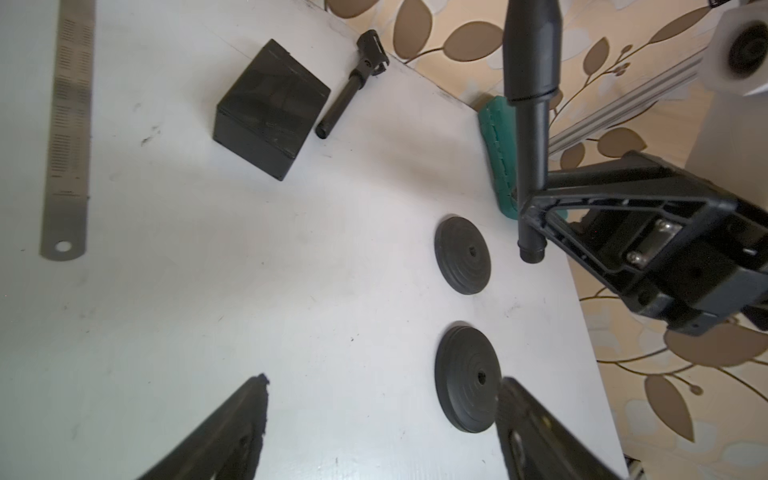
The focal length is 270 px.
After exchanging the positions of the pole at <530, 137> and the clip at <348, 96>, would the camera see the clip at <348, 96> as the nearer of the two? yes
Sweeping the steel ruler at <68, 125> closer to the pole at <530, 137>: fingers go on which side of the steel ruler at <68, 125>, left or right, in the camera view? left
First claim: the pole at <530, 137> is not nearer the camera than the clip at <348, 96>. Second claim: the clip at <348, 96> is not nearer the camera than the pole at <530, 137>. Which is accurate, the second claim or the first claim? the second claim
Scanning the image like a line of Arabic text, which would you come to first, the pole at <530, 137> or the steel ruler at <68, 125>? the pole
